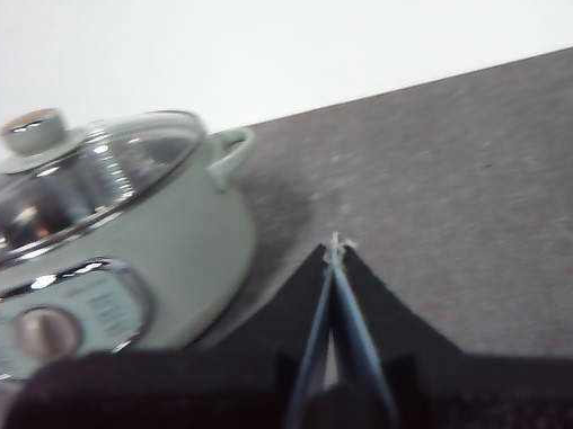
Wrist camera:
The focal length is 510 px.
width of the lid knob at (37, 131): 5.2 centimeters
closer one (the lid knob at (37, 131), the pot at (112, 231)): the pot
